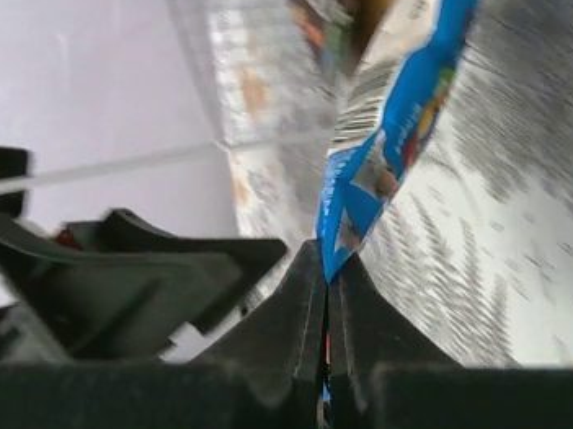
What distance separates the spot at pixel <346, 238> from the camera (mm)? No need to be exact.
approx. 128 mm
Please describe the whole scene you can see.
Black gripper fingers are in the foreground, closed on a shiny printed packet. Behind them is a blurry, pale background with grey patterned markings, and part of something brown shows near the top edge.
What's the distance from my viewpoint to the blue pack at <417, 100> (mm)? No need to be exact.
approx. 139 mm
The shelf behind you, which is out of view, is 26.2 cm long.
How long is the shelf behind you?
26.2 cm
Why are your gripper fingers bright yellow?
They aren't yellow; they're black.
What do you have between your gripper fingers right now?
A blue printed packet
What distance is the spot at pixel <346, 227> from the camera at (mm)? No need to be exact.
approx. 129 mm
